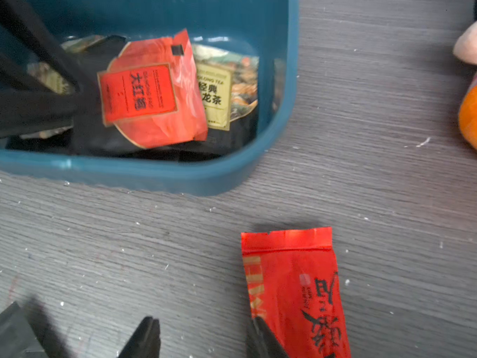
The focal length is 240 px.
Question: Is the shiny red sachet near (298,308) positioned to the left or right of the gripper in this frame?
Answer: right

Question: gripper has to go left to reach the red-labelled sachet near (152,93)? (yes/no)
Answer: yes

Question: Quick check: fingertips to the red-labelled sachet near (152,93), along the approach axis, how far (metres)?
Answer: 0.091 metres

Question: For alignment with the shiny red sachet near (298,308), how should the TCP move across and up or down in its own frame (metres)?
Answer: right by 0.048 metres and down by 0.022 metres

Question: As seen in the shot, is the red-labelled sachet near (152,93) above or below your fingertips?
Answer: above

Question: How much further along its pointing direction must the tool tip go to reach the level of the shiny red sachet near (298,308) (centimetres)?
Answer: 2.6 centimetres

